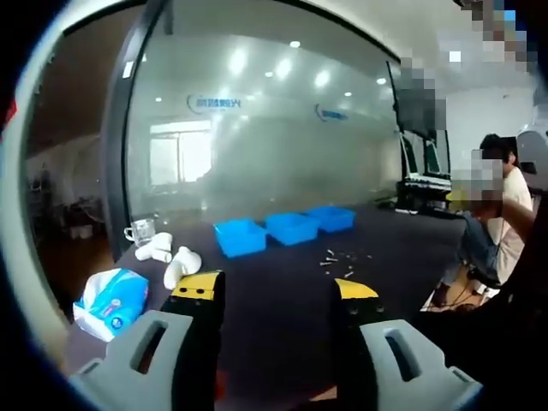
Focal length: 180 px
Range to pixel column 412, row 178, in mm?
747mm
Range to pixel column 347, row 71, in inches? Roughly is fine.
38in
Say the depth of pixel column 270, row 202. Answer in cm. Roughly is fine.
83cm
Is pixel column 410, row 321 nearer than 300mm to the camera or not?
yes
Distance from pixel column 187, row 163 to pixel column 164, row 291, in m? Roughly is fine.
0.53m
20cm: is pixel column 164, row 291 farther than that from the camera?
yes
